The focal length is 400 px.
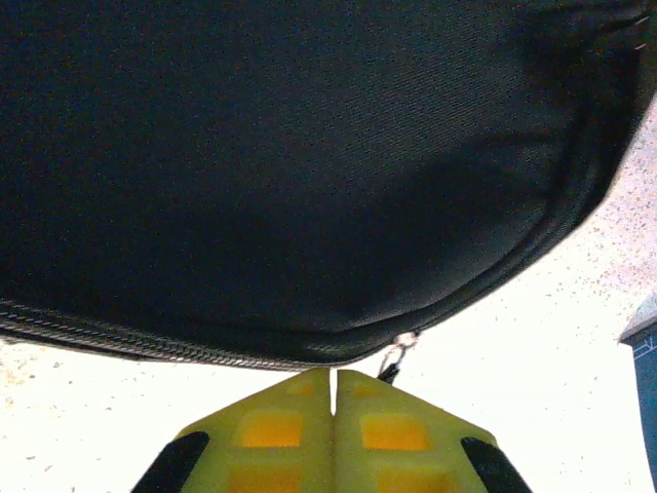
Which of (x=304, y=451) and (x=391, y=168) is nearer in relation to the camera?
(x=304, y=451)

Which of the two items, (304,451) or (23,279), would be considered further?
(23,279)

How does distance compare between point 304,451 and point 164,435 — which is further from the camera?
point 164,435

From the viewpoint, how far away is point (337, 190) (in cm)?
17.4

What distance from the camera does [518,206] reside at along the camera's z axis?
8.29 inches

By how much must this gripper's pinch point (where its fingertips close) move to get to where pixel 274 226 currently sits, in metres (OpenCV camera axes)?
(-0.024, -0.042, 0.074)

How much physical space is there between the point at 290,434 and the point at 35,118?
12.9 cm

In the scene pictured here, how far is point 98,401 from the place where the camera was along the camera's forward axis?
160 millimetres

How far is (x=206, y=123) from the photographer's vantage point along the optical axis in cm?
14.8

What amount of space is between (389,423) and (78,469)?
0.155 m

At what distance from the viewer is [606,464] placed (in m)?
0.287

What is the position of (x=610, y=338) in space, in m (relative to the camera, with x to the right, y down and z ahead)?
(0.194, 0.064, 0.272)

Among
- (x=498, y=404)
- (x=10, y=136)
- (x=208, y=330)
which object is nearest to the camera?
(x=10, y=136)

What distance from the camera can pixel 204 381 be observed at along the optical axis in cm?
17.4

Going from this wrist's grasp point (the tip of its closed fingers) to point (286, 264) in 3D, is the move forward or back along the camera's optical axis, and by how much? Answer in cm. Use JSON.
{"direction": "forward", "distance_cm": 7.8}

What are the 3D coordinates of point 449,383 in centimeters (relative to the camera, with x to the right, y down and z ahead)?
(6.8, 7.8, 22.5)

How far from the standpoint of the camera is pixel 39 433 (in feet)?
0.503

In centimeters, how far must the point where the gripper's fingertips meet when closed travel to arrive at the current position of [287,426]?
2.3

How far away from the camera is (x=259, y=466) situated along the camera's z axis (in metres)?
0.058

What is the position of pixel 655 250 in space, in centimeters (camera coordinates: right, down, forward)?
(23.0, 0.3, 27.8)

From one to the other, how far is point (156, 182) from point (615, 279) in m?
0.287

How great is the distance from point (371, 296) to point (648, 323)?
233 mm

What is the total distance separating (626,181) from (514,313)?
0.393ft

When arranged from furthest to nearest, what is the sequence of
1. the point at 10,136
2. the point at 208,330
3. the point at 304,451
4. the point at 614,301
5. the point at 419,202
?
1. the point at 614,301
2. the point at 419,202
3. the point at 208,330
4. the point at 10,136
5. the point at 304,451

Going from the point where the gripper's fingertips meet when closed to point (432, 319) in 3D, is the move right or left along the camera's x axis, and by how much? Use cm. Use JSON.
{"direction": "right", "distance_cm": 5.4}

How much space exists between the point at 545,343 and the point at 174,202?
0.232 meters

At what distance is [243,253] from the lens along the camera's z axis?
0.539ft
